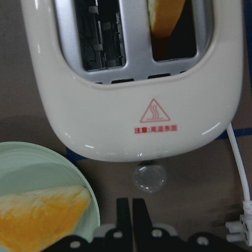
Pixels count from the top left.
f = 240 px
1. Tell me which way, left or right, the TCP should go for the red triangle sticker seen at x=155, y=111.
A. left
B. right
B.
